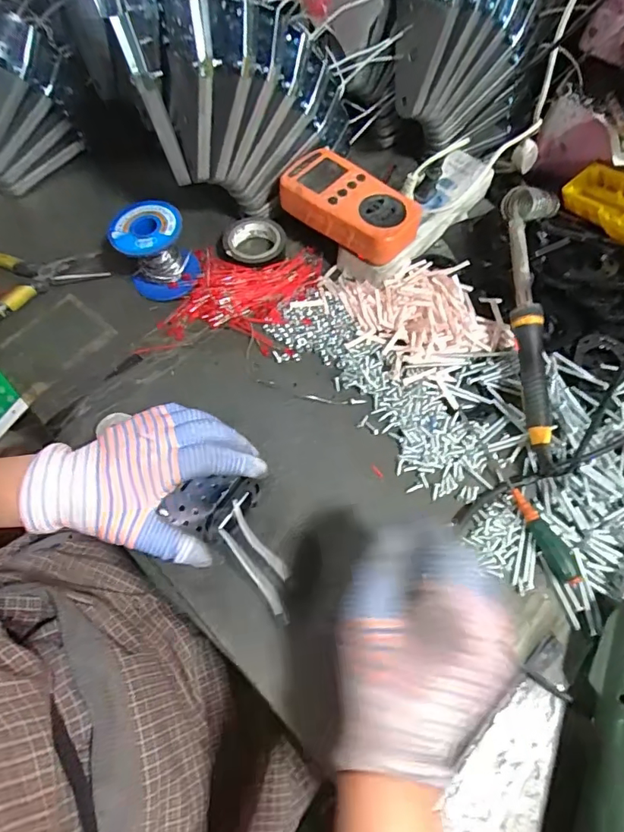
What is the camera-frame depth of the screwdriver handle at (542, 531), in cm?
37.2
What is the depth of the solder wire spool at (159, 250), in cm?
45.0
